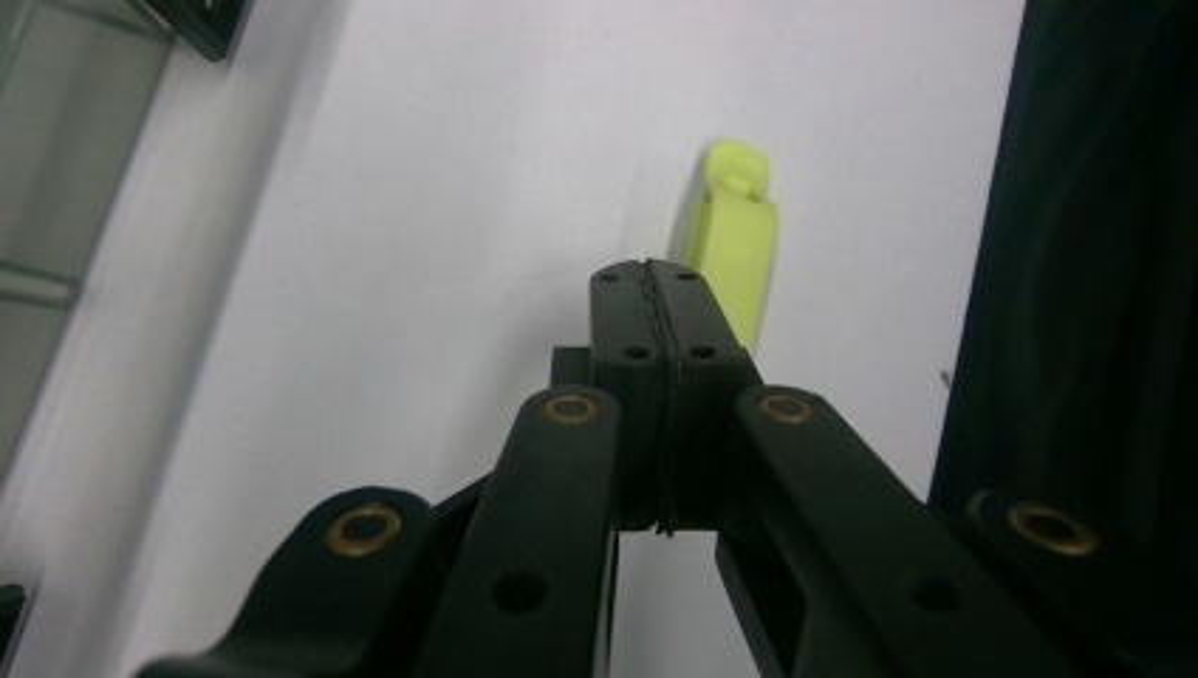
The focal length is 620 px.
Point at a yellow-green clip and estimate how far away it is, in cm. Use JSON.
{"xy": [733, 230], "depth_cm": 11.3}
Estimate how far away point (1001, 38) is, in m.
0.137
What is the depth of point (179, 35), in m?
0.109
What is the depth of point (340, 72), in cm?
11.4
